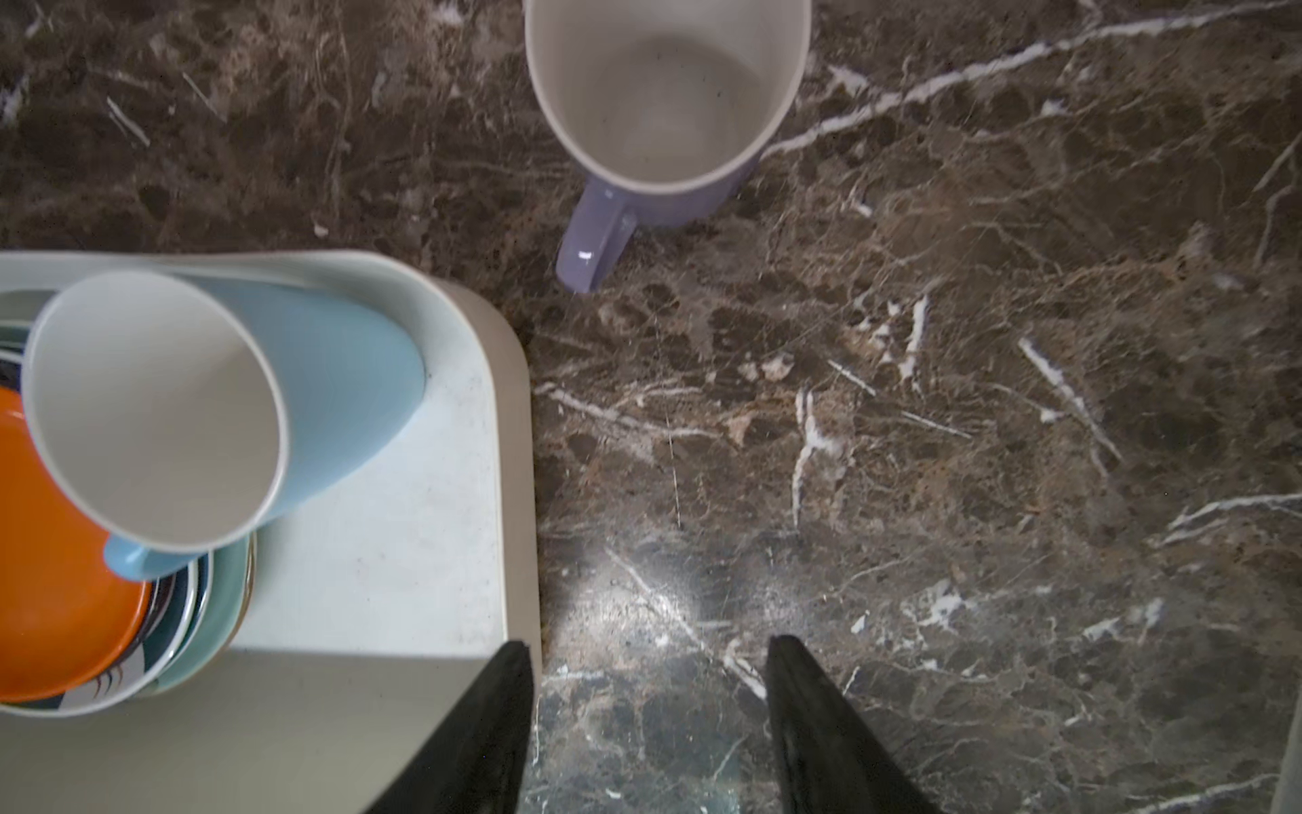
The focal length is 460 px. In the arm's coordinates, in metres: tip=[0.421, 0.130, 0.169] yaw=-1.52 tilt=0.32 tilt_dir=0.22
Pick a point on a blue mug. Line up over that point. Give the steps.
Blue mug: at (338, 367)
Spot straight below the gripper: (661, 458)
Gap right in the picture ≈ -0.114 m
Gap up in the picture ≈ 0.052 m
Picture right, in the arm's axes = (cos(yaw), sin(yaw)) = (cos(-1.52), sin(-1.52)) = (0.051, -0.999)
Picture up, in the arm's axes = (-sin(yaw), cos(yaw)) = (0.999, 0.051)
Move = gap right × picture right + gap up × picture up = -0.114 × (0.051, -0.999) + 0.052 × (0.999, 0.051) = (0.046, 0.117) m
Target = tip + move = (0.421, 0.130) + (0.046, 0.117) = (0.467, 0.247) m
Distance to move = √(0.046² + 0.117²) = 0.126 m
Lined up before the move (within 0.02 m)? 0.126 ≥ 0.02, so no
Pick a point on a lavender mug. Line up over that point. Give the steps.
Lavender mug: at (599, 239)
Spot straight below the gripper: (661, 458)
Gap right in the picture ≈ -0.020 m
Gap up in the picture ≈ 0.093 m
Picture right, in the arm's axes = (cos(yaw), sin(yaw)) = (cos(-1.52), sin(-1.52)) = (0.051, -0.999)
Picture up, in the arm's axes = (-sin(yaw), cos(yaw)) = (0.999, 0.051)
Move = gap right × picture right + gap up × picture up = -0.020 × (0.051, -0.999) + 0.093 × (0.999, 0.051) = (0.092, 0.025) m
Target = tip + move = (0.421, 0.130) + (0.092, 0.025) = (0.513, 0.155) m
Distance to move = √(0.092² + 0.025²) = 0.095 m
Lined up before the move (within 0.02 m)? 0.095 ≥ 0.02, so no
